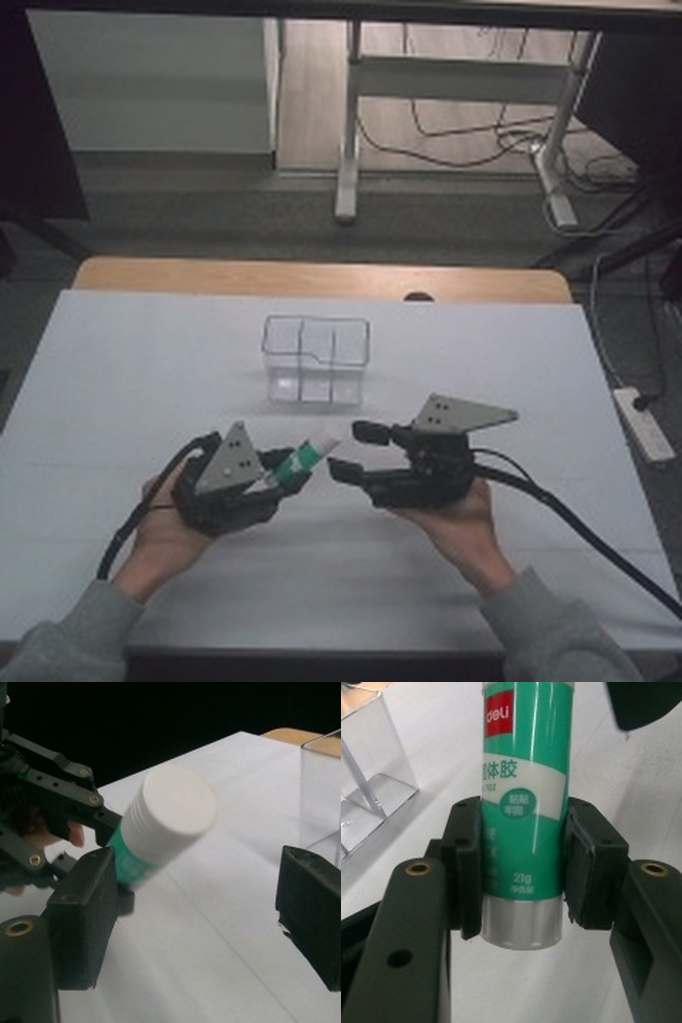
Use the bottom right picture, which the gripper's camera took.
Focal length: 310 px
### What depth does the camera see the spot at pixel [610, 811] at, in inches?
9.3 in.

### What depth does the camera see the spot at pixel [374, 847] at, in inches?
9.2 in.

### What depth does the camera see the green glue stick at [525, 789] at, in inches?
3.8 in.

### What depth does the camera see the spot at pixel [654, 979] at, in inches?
2.5 in.

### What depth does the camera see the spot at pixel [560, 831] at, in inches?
4.1 in.

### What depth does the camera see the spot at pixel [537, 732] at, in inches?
3.7 in.

